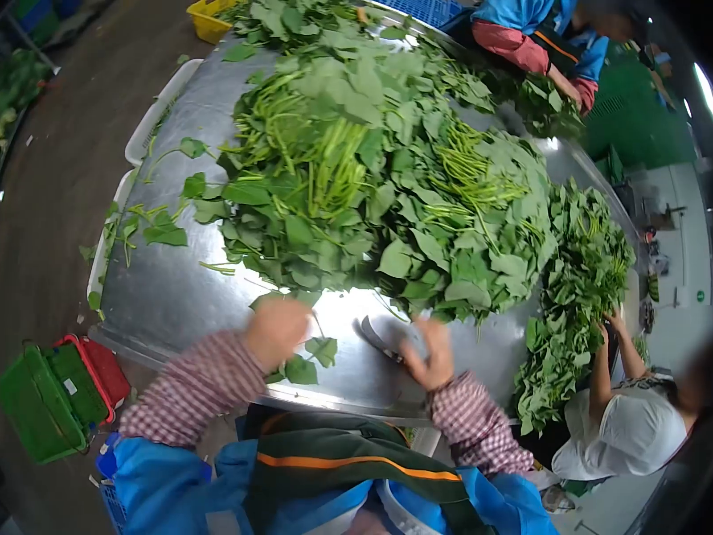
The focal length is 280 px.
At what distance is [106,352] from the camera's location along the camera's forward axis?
852mm

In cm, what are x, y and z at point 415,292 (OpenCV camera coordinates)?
(9.9, 4.0, 45.0)

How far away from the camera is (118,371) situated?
0.905m

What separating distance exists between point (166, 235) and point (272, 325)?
0.910 ft

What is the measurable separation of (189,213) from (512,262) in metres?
0.578

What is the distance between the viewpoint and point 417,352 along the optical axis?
404mm

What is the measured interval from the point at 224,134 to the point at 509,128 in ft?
2.581

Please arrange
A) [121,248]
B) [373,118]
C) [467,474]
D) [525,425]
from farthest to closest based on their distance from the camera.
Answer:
[525,425] → [121,248] → [373,118] → [467,474]

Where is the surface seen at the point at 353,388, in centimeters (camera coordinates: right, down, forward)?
(-0.2, 24.1, 51.1)

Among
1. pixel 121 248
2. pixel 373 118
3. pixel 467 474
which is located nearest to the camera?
pixel 467 474

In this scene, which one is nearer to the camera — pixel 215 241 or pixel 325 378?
pixel 215 241

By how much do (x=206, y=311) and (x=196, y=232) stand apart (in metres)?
0.144

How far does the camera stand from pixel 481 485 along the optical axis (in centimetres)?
21.6

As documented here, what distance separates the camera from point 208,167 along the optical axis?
0.447 metres

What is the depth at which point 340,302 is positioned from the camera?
514mm

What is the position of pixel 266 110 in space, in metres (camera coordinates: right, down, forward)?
(-0.124, -0.228, 0.333)

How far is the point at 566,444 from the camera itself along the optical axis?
59.0 centimetres

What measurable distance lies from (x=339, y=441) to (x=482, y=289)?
326 millimetres

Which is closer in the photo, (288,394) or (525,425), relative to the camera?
(288,394)

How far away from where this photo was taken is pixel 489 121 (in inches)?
25.45

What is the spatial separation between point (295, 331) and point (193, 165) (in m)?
0.382

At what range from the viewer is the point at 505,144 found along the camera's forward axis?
468 millimetres
